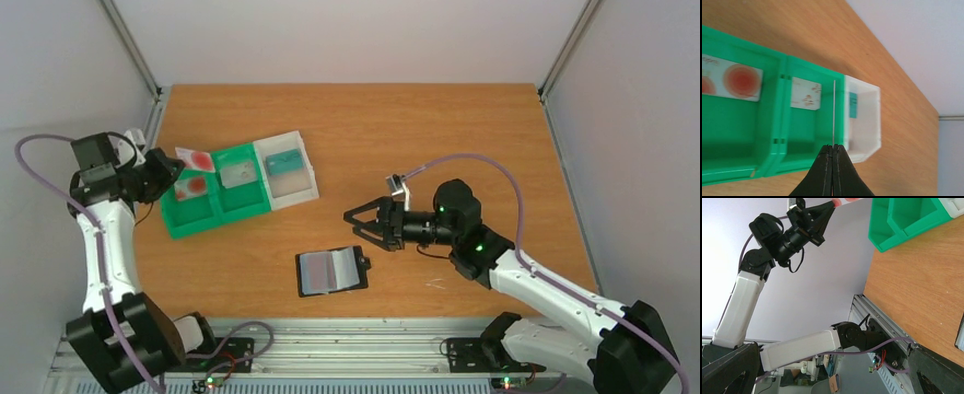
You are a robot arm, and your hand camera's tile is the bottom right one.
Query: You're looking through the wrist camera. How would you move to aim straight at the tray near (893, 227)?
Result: right 14.6 cm, up 5.1 cm
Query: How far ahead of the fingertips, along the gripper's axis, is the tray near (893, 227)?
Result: 34.7 cm
